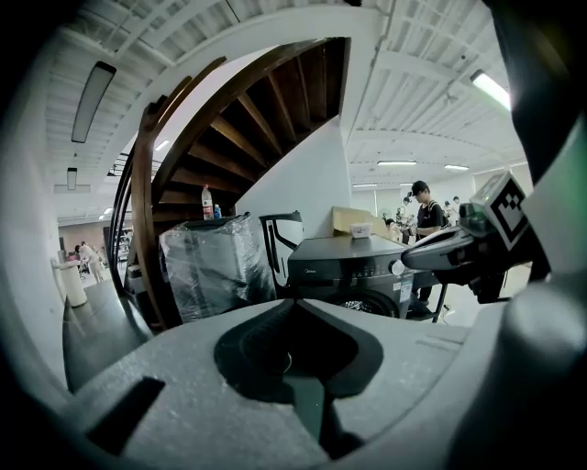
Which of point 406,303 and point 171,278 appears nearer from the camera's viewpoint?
point 406,303

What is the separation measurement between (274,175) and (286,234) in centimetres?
97.9

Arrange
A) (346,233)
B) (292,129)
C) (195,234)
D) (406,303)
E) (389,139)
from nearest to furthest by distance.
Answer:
(406,303) < (195,234) < (346,233) < (292,129) < (389,139)

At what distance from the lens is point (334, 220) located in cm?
138.0

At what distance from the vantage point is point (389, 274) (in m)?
0.530

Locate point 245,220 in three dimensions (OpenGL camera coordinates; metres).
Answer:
(-0.300, 0.069, -0.830)

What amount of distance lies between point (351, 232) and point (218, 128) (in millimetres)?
1292

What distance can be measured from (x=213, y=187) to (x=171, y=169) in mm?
600

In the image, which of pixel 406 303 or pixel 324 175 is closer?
pixel 406 303

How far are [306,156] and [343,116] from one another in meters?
0.803

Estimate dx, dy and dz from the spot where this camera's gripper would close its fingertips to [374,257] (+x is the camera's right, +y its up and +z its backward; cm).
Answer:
(33.8, -5.6, -42.9)

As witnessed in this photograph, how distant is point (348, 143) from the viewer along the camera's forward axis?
2.525 meters

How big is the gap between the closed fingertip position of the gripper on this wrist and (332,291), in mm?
550

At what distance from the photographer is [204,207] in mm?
792

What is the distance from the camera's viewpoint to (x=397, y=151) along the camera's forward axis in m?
2.941

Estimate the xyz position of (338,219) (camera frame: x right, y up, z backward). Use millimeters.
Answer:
(469, 125, -1396)

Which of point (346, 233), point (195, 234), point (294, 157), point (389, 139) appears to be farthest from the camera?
point (389, 139)

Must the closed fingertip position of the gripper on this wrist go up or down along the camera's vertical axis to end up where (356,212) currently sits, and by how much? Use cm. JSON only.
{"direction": "up", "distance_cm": 28.6}

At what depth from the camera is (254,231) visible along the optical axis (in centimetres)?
92.7

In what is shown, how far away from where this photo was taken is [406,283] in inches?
20.44

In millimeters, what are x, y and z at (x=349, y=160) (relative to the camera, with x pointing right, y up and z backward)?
(1752, 2240, -3875)

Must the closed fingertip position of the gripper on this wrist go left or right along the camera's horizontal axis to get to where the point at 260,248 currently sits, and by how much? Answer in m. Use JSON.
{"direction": "left", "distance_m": 0.245}

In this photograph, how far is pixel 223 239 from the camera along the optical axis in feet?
2.341

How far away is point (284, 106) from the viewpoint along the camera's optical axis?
3.653 feet

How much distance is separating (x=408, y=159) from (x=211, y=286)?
5.392m

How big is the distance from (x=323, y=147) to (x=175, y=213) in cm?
212.9

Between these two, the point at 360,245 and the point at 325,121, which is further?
the point at 325,121
